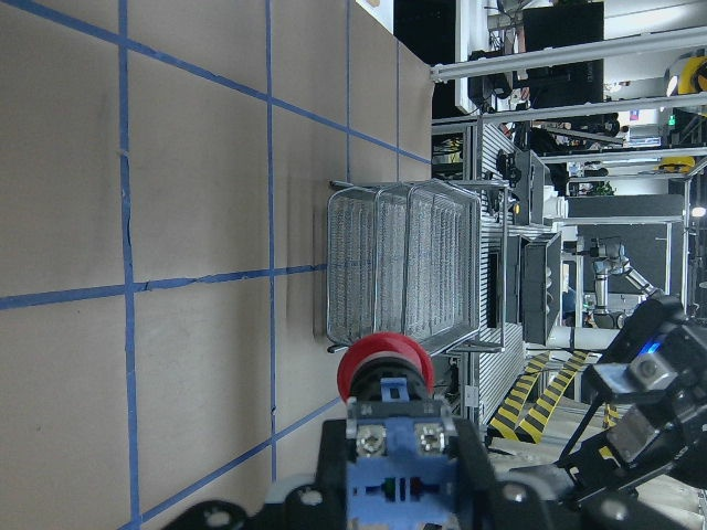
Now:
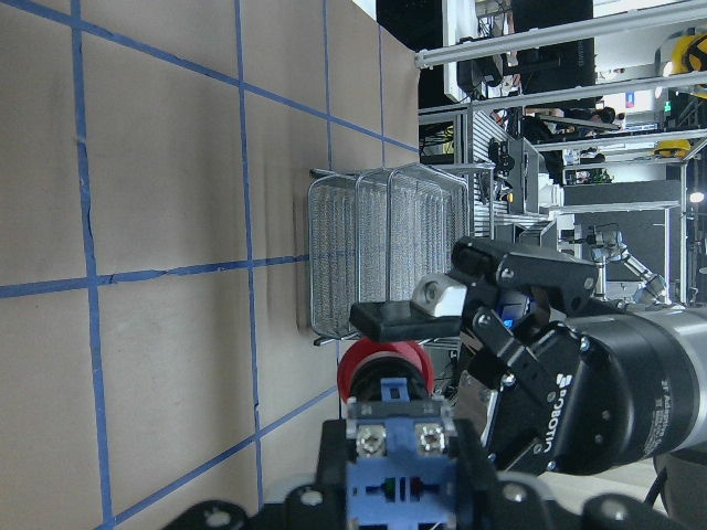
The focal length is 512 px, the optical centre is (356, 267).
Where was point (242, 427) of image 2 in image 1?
[259, 431]
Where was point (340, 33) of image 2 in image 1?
[361, 48]
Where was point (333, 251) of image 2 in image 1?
[348, 261]
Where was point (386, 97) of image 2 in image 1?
[401, 110]
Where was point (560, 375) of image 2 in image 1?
moved
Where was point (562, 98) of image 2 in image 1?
[571, 114]
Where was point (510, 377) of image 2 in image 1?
moved
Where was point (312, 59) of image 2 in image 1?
[334, 73]
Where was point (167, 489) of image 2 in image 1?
[189, 490]
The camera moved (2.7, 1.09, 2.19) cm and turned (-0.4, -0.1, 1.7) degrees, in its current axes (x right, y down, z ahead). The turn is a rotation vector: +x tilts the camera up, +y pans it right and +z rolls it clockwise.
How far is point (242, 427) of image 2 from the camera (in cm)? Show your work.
Same point in image 1: (259, 431)
Lens distortion: small
Corrected for the turn = (259, 431) rotated by (0.4, 0.1, -1.7) degrees = (265, 430)
Shift in x = 265 - 242 = 23 px
Pixels from centre = 265 - 356 = -91 px
Depth = (focal length * move right - pixels from centre * move ahead) / shift = (512 * 2.7 - (-91) * 2.19) / 23 = (1382.4 - (-199.29)) / 23 = 1581.69 / 23 = 68.8 cm
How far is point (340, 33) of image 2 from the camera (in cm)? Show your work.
Same point in image 1: (361, 48)
Lens distortion: small
Corrected for the turn = (361, 48) rotated by (0.4, 0.1, -1.7) degrees = (355, 44)
Shift in x = 355 - 340 = 15 px
Pixels from centre = 355 - 356 = -1 px
Depth = (focal length * move right - pixels from centre * move ahead) / shift = (512 * 2.7 - (-1) * 2.19) / 15 = (1382.4 - (-2.19)) / 15 = 1384.59 / 15 = 92.3 cm
